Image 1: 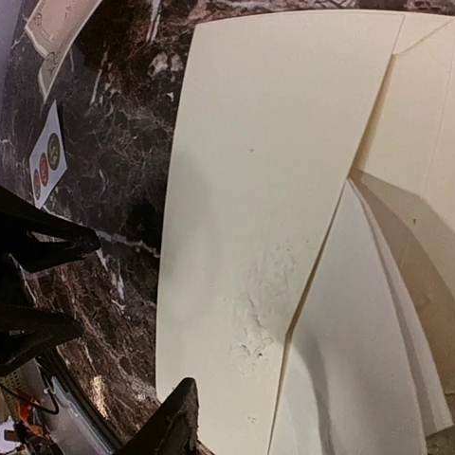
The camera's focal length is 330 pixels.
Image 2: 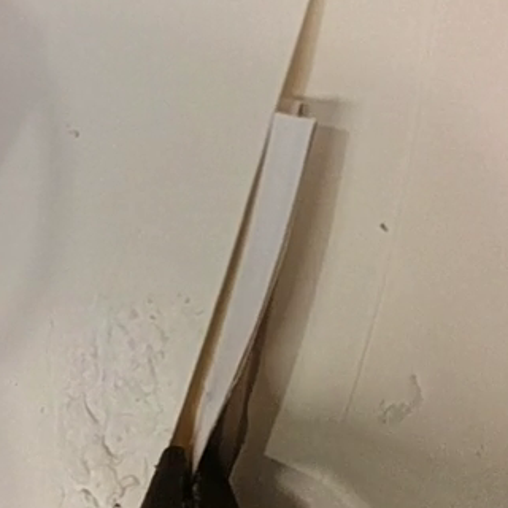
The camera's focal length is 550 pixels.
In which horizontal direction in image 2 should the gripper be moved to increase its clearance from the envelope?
left
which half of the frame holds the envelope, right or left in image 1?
right
